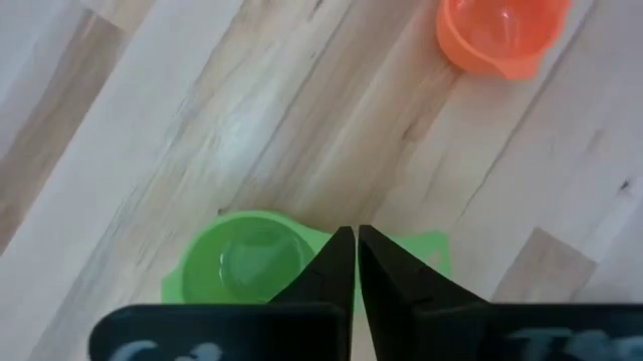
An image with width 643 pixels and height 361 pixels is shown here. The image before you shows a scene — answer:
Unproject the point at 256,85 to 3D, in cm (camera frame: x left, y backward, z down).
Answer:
(4.0, -19.0, -5.8)

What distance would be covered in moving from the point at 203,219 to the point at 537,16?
21.9 cm

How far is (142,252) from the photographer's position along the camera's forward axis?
19.2cm

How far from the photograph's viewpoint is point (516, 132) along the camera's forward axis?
0.638ft

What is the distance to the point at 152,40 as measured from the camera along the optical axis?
0.616ft

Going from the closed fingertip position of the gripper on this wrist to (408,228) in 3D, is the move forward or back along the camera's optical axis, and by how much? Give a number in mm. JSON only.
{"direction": "forward", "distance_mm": 86}

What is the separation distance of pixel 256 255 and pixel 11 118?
6.43 inches

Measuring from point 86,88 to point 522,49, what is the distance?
247 millimetres

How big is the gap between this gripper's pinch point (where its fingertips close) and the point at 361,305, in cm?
10.4

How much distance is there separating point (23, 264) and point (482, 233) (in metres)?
0.28

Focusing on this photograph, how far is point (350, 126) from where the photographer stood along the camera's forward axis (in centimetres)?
19.2

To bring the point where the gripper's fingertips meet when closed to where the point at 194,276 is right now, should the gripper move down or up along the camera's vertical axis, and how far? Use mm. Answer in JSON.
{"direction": "down", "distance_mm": 34}

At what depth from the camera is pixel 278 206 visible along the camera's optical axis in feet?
0.63

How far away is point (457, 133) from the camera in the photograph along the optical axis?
0.19 meters

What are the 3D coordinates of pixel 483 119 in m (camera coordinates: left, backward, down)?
(-0.095, -0.194, -0.039)

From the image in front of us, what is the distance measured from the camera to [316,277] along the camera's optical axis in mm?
69

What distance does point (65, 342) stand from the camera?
0.635 ft

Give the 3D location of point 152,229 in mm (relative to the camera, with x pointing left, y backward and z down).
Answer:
(102, -192, 27)

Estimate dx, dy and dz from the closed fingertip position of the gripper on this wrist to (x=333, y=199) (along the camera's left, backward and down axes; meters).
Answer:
(0.005, -0.084, -0.010)

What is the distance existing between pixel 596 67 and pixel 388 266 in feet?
0.69

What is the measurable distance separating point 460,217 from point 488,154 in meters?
0.04

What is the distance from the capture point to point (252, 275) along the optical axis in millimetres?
195
